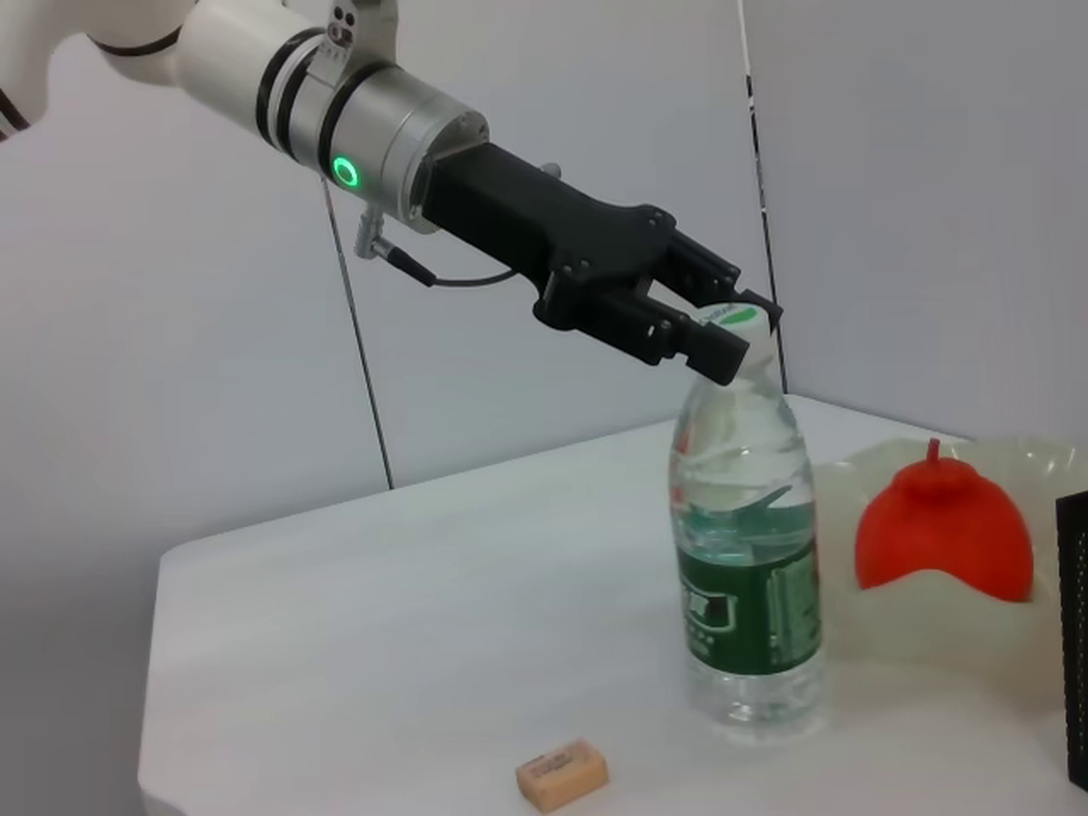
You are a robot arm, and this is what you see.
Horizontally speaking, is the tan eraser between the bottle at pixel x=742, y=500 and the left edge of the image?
Yes

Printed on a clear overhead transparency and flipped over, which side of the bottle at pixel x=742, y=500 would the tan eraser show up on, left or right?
Right

